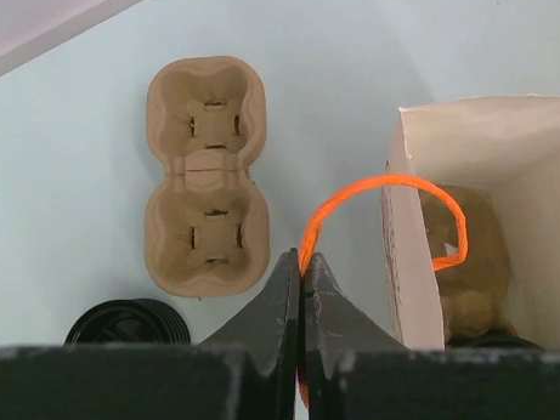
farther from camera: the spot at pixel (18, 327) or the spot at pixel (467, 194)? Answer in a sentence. The spot at pixel (18, 327) is more distant.
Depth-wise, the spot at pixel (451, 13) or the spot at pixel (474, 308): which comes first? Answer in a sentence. I'd say the spot at pixel (474, 308).
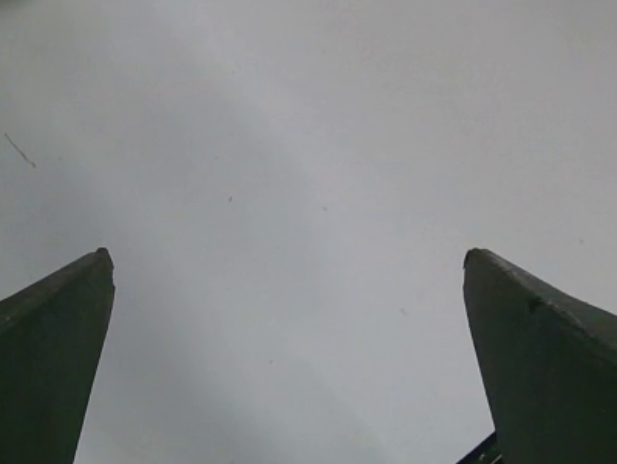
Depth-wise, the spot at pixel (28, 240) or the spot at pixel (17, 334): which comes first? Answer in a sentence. I'd say the spot at pixel (17, 334).
